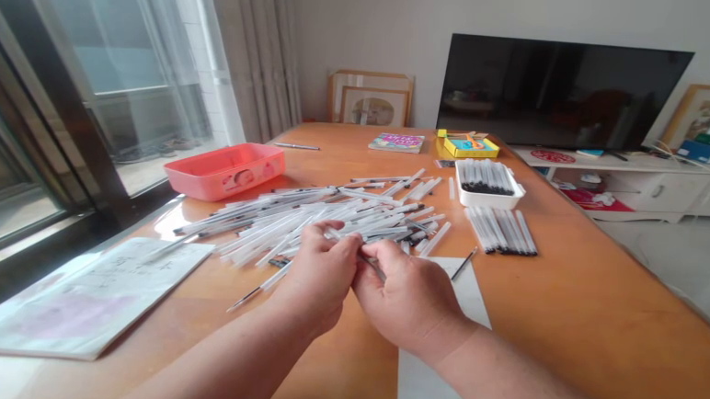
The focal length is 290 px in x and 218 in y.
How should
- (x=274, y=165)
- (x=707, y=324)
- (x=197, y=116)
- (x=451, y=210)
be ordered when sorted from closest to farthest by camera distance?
(x=707, y=324), (x=451, y=210), (x=274, y=165), (x=197, y=116)

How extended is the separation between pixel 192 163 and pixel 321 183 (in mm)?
269

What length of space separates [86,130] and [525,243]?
1.088 m

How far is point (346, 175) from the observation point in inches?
29.08

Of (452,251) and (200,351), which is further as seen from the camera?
(452,251)

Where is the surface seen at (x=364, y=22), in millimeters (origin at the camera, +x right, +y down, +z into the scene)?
(39, -1279, 1432)

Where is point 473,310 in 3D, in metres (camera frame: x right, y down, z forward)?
(0.143, 0.174, 0.365)

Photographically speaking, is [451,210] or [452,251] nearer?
[452,251]

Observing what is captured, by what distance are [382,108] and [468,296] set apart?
1.550 m

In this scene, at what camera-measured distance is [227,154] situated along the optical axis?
0.744 metres

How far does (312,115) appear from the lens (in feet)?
6.045

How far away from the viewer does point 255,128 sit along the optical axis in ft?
4.112

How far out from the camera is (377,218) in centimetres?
51.3

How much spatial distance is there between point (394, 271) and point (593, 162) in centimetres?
194.1

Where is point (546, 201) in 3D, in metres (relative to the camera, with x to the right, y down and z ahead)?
(0.419, 0.010, 0.592)

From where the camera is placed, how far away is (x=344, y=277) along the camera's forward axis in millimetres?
289

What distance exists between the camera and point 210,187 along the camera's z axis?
23.41 inches

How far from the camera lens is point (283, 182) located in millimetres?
749

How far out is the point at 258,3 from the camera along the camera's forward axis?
0.959 metres

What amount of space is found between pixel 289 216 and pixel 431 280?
326 mm

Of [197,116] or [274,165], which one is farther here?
[197,116]

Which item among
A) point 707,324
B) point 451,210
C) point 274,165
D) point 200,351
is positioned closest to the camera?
point 200,351

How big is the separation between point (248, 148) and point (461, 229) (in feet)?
1.856
